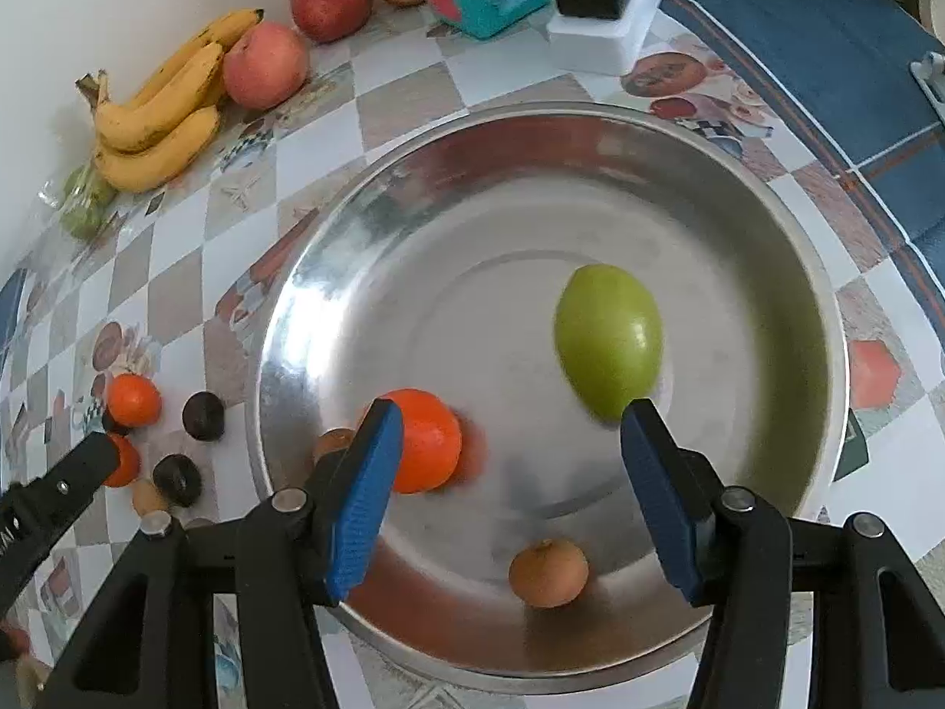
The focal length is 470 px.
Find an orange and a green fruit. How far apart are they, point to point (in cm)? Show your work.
Orange: at (432, 427), depth ≈ 15.7 cm
Green fruit: at (607, 320), depth ≈ 14.5 cm
Difference across the image ≈ 6.9 cm
Depth difference = 15.7 − 14.5 = 1.2 cm
Total distance = √(difference across the image² + depth difference²) = √(6.9² + 1.2²) = 7.0 cm
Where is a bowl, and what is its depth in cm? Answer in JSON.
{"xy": [432, 275], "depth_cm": 21.6}
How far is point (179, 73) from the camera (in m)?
0.288
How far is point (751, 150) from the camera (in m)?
0.204
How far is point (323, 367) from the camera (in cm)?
20.2
